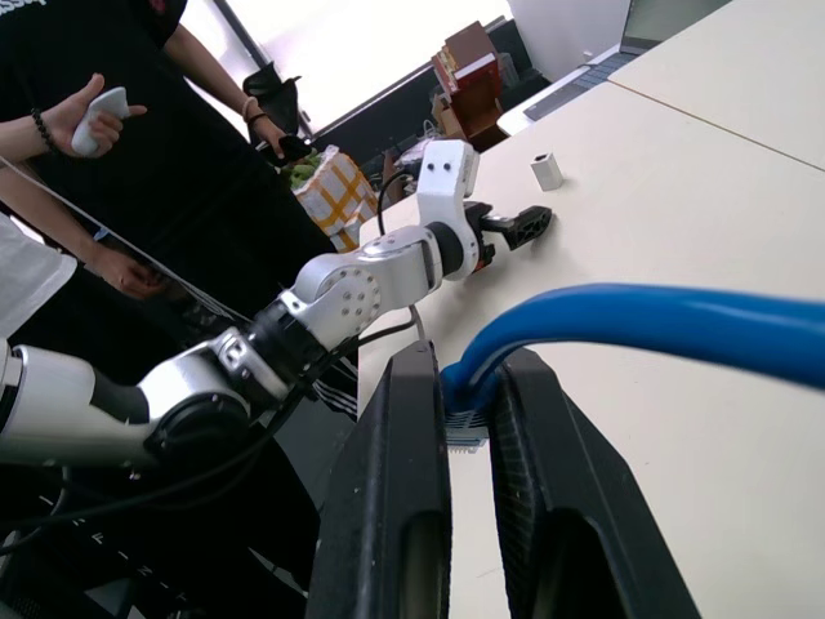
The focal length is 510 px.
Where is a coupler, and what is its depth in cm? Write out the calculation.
Location: (548, 170)
Endpoints: (539, 154), (554, 188)
Size in pixels = √((554 - 539)² + (188 - 154)²) = 37 px
Real size ≈ 3.9 cm
Distance from the camera = focal length × real size / size in pixels = 510 × 3.9 / 37 = 53.8 cm
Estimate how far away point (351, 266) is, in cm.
37.4
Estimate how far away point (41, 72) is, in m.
0.858
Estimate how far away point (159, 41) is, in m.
0.974
